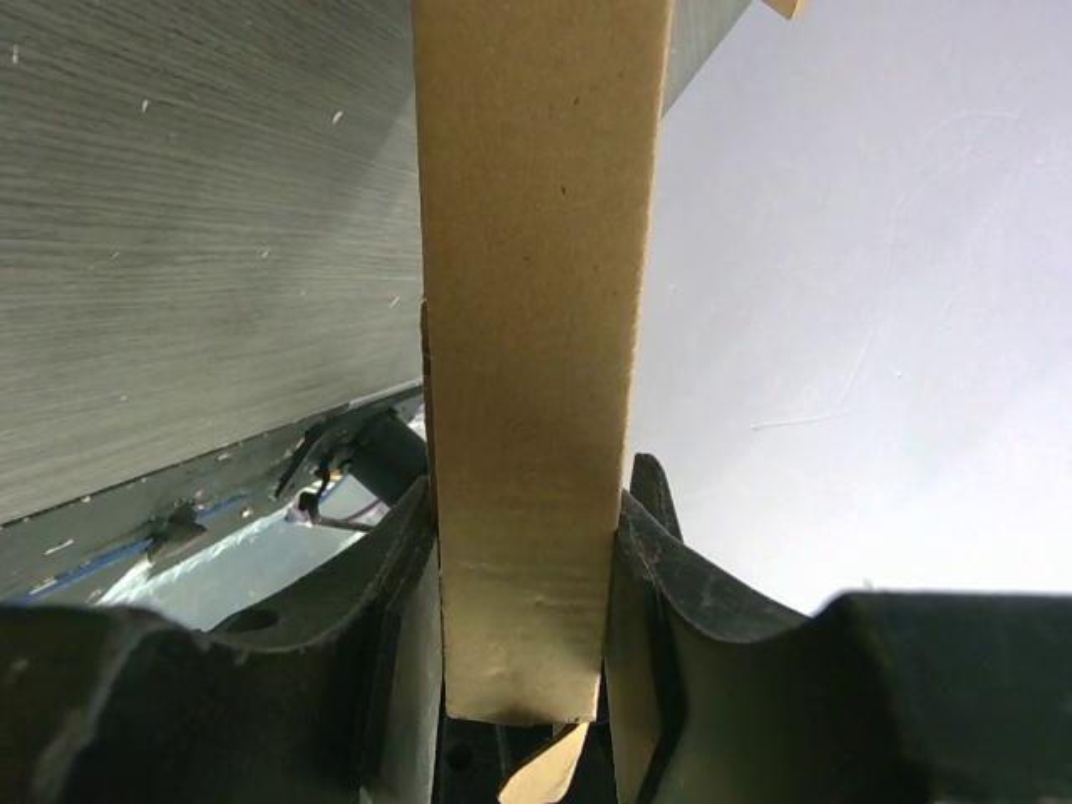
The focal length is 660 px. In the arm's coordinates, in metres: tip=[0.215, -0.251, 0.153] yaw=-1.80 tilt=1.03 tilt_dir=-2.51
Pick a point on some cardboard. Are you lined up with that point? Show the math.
Cardboard: at (538, 91)
Going straight down, the gripper lands at: (71, 126)
Error right in the image ≈ 0.038 m
Error up in the image ≈ 0.079 m
Image right, in the arm's axes = (cos(yaw), sin(yaw)) = (cos(-1.80), sin(-1.80)) = (-0.227, -0.974)
Image up, in the arm's axes = (-sin(yaw), cos(yaw)) = (0.974, -0.227)
Move = error right * image right + error up * image up = 0.038 * (-0.227, -0.974) + 0.079 * (0.974, -0.227) = (0.068, -0.055) m
Goal = tip + move = (0.215, -0.251) + (0.068, -0.055) = (0.283, -0.306) m
Distance to move = sqrt(0.068^2 + (-0.055)^2) = 0.087 m
Lined up (within 0.02 m)? 0.087 >= 0.02, so no
